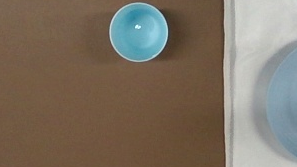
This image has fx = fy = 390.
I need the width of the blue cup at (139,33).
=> 8.3 cm
